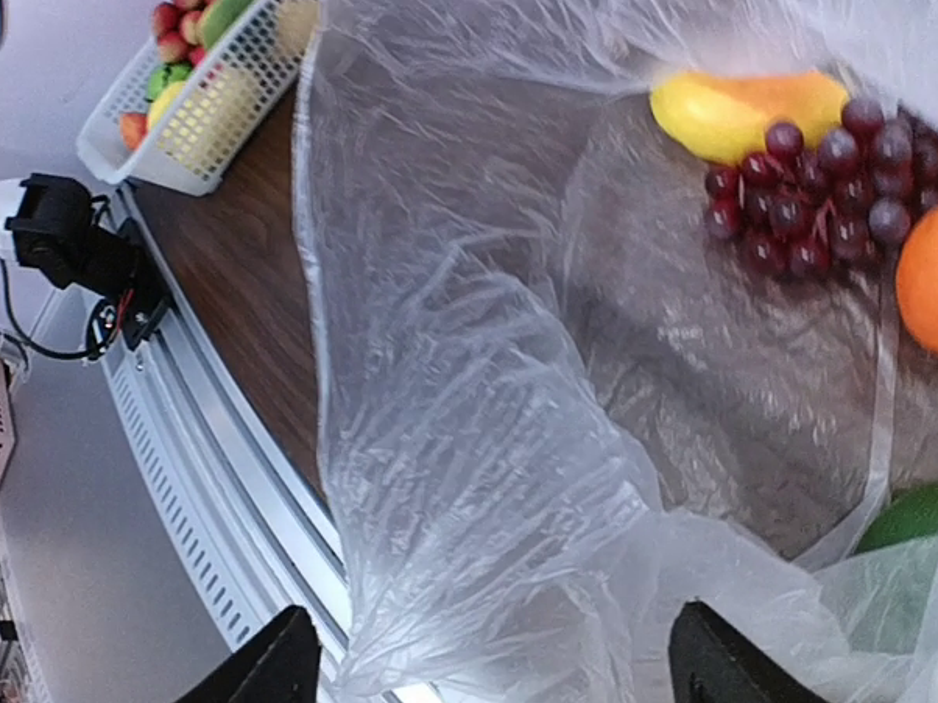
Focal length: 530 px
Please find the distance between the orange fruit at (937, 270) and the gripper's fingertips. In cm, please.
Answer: Measured from the fingertips, the orange fruit at (937, 270) is 21.6 centimetres away.
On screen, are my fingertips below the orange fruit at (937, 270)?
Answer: Yes.
